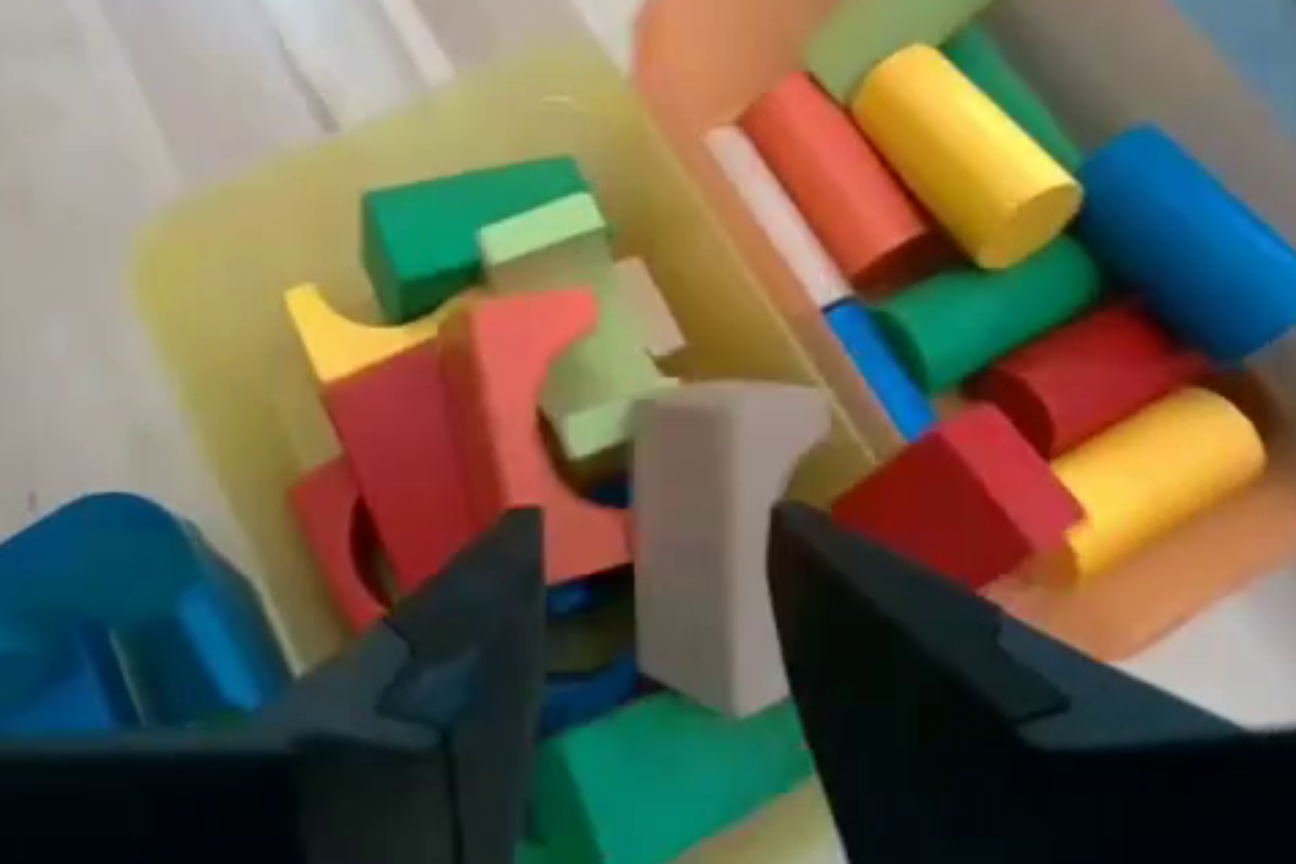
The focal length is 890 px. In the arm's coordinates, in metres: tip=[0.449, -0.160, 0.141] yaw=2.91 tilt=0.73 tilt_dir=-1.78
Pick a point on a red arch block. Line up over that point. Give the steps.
Red arch block: pixel (504, 337)
Where the gripper would land: (623, 644)
Gap right in the picture ≈ -0.024 m
Gap up in the picture ≈ 0.060 m
Picture right, in the arm's axes = (cos(yaw), sin(yaw)) = (cos(2.91), sin(2.91)) = (-0.973, 0.230)
Picture up, in the arm's axes = (-sin(yaw), cos(yaw)) = (-0.230, -0.973)
Move = gap right × picture right + gap up × picture up = -0.024 × (-0.973, 0.230) + 0.060 × (-0.230, -0.973) = (0.010, -0.064) m
Target = tip + move = (0.449, -0.160) + (0.010, -0.064) = (0.459, -0.224) m
Distance to move = √(0.010² + (-0.064)²) = 0.065 m
Lined up before the move (within 0.02 m)? 0.065 ≥ 0.02, so no
